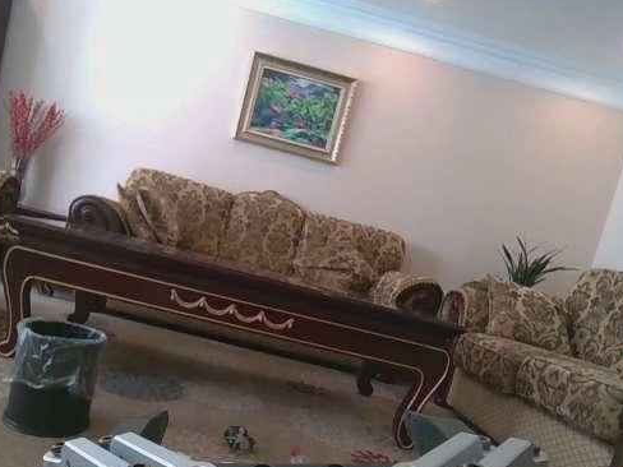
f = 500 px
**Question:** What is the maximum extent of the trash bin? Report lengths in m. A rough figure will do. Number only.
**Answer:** 0.3

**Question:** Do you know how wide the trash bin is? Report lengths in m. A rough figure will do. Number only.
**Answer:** 0.2

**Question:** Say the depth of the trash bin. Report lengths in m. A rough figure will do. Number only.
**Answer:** 1.3

